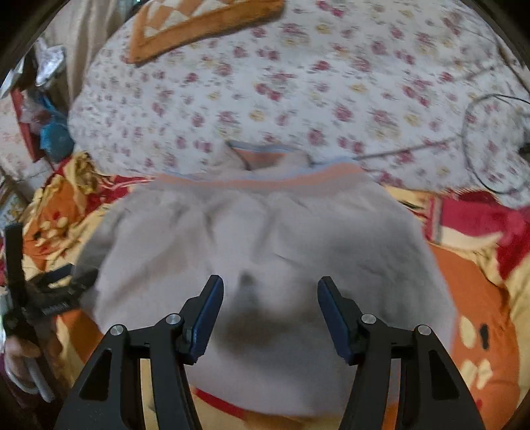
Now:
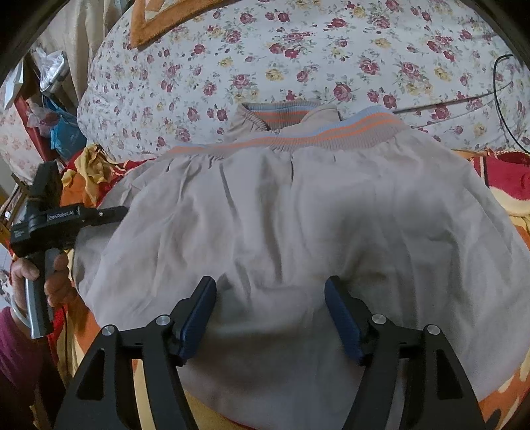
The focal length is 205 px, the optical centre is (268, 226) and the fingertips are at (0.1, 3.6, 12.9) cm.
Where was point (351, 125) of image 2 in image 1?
[318, 174]
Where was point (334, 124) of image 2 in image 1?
[303, 170]
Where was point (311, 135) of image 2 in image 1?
[283, 179]
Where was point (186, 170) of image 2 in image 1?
[175, 203]
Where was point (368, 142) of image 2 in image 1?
[331, 190]
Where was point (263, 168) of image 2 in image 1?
[242, 207]
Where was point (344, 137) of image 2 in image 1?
[310, 183]
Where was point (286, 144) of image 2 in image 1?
[262, 186]
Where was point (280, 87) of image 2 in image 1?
[261, 128]
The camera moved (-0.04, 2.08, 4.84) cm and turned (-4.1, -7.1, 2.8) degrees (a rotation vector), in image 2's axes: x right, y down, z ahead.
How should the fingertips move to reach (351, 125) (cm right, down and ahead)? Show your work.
In image 1: (318, 174)
Lens distortion: too large to triangulate
Depth: about 18.8 cm
Right of the camera: about 9.0 cm
Down from the camera: about -11.0 cm
Offset = (right, down, depth) - fingertips = (9.0, -11.0, 18.8) - (0.1, 3.6, 12.9) = (8.9, -14.6, 5.9) cm
Between the fingers? no
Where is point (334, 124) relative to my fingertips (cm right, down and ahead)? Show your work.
In image 1: (303, 170)
Lens distortion: too large to triangulate
Depth: about 20.4 cm
Right of the camera: about 7.5 cm
Down from the camera: about -11.6 cm
Offset = (right, down, depth) - fingertips = (7.5, -11.6, 20.4) - (0.1, 3.6, 12.9) = (7.4, -15.2, 7.5) cm
Between the fingers? no
